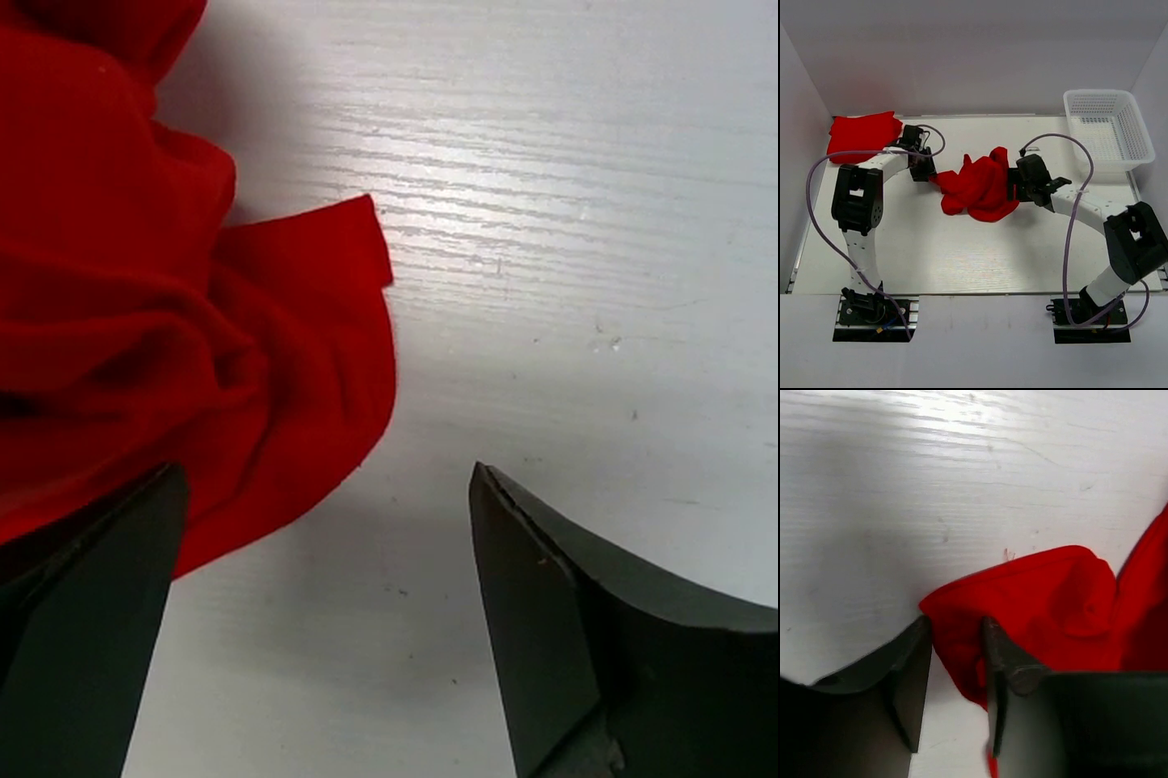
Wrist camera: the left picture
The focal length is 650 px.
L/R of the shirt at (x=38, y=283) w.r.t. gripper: Left.
